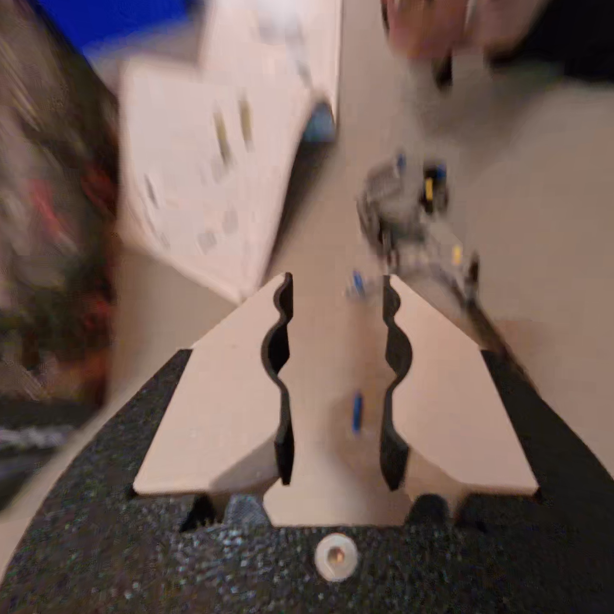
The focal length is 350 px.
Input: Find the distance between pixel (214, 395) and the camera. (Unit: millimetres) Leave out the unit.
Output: 83
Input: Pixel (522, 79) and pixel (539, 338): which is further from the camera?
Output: pixel (522, 79)
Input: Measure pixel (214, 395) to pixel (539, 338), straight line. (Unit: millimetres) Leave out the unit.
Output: 210
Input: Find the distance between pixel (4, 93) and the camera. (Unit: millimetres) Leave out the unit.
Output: 222
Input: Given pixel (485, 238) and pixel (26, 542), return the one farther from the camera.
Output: pixel (485, 238)
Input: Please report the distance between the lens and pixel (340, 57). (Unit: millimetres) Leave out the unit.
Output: 315
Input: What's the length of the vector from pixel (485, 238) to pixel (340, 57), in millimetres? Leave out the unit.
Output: 211
